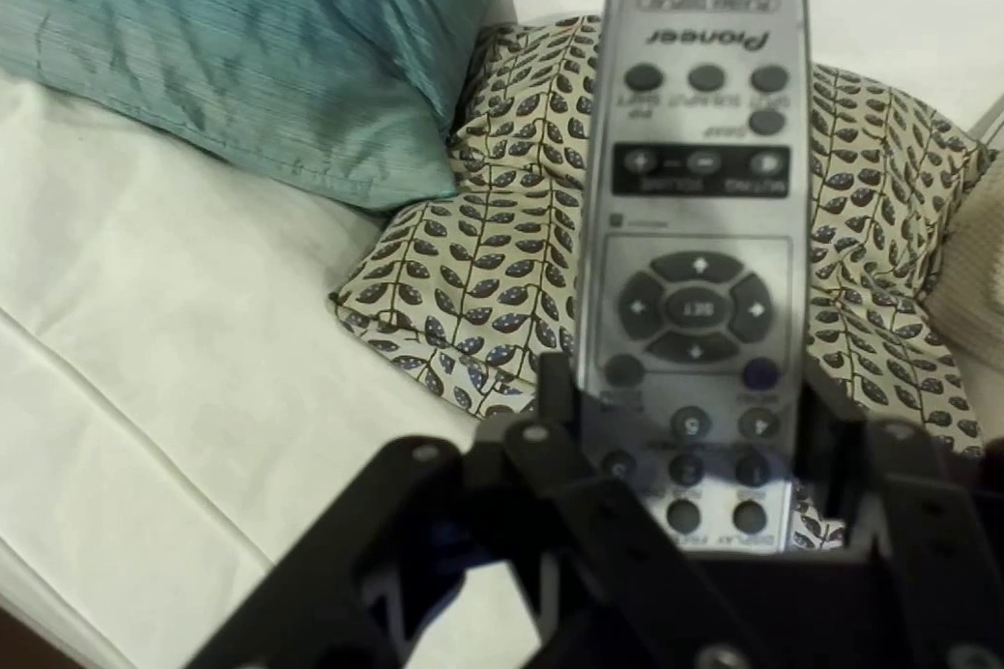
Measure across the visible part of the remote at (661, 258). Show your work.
Actual size ~ 4.5 cm
Opposite edges: (580, 255), (806, 264)
Size in the image = sqrt((806 - 580)**2 + (264 - 255)**2) = 226 px
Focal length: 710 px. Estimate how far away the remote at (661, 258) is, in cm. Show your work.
Distance = focal length * actual size / size in the image = 710 * 4.5 / 226 = 14.1 cm
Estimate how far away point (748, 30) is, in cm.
14.8
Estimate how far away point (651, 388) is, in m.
0.144
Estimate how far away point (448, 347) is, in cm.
42.4
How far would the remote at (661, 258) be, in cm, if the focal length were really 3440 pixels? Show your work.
Distance = focal length * actual size / size in the image = 3440 * 4.5 / 226 = 68.5 cm
